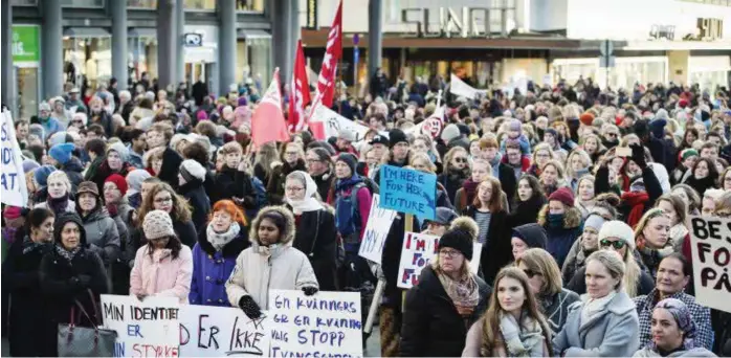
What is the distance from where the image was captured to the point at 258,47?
49906 mm

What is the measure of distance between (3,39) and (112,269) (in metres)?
23.4

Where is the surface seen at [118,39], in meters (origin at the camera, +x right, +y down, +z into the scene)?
(-6.06, -3.44, 41.62)

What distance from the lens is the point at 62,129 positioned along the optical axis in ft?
81.0

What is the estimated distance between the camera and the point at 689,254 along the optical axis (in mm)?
11156

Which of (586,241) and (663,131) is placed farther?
(663,131)

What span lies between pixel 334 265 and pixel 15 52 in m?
26.2

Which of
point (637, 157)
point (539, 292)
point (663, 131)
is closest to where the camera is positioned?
point (539, 292)

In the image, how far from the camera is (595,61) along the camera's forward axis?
61.2 metres

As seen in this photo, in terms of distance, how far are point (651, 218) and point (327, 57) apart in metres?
13.7

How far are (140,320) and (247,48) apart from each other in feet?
130

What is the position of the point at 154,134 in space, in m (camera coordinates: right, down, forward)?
(-2.19, -0.46, 17.61)

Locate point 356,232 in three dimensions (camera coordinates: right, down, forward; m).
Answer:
(-0.07, 0.43, 13.50)

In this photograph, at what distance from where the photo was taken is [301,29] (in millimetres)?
54750

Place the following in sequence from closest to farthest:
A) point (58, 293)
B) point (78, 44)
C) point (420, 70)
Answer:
point (58, 293)
point (78, 44)
point (420, 70)

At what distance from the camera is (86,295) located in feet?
35.4

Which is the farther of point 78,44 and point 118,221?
point 78,44

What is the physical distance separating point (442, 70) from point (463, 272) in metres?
50.4

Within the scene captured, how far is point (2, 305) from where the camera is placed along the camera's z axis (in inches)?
458

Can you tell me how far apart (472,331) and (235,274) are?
2.60 m

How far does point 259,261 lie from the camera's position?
10414mm

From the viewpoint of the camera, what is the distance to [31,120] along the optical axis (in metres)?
25.0

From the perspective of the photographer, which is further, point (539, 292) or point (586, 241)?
point (586, 241)
